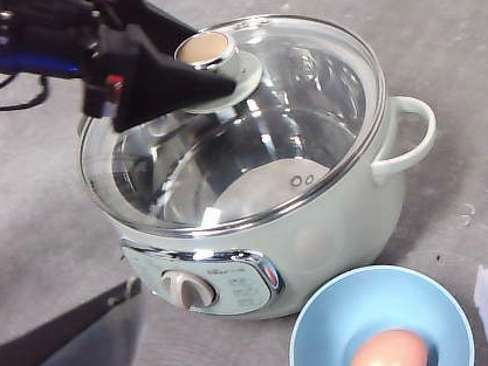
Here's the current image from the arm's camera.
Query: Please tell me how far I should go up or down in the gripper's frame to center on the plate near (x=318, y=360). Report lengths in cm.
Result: down 18 cm
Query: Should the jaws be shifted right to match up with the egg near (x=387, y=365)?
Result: yes
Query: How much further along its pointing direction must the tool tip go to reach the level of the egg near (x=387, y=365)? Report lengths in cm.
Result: 17 cm
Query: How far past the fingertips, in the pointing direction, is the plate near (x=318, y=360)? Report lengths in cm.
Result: 19 cm
